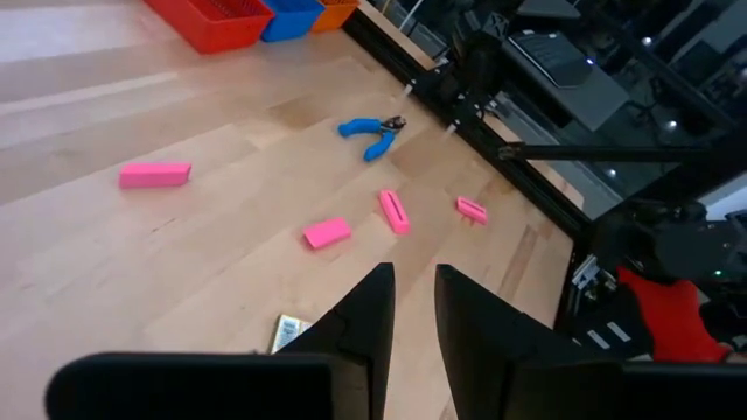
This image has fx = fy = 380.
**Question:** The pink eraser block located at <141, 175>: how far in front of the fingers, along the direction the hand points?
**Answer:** The forward offset of the pink eraser block located at <141, 175> from the gripper's fingertips along the gripper's pointing direction is 8.9 inches.

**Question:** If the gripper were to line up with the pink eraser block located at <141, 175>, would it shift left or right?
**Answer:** Horizontally, the pink eraser block located at <141, 175> is offset from the gripper to the left.

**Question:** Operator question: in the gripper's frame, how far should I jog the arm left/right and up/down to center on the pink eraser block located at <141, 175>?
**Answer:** The in-plane displacement from the gripper axis to the pink eraser block located at <141, 175> amounts to 8.6 inches left and 1.0 inches down.

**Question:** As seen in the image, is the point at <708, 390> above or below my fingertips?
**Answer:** The point at <708, 390> appears below the fingertips in the image.

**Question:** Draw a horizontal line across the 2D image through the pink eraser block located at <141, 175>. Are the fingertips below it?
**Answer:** Yes.

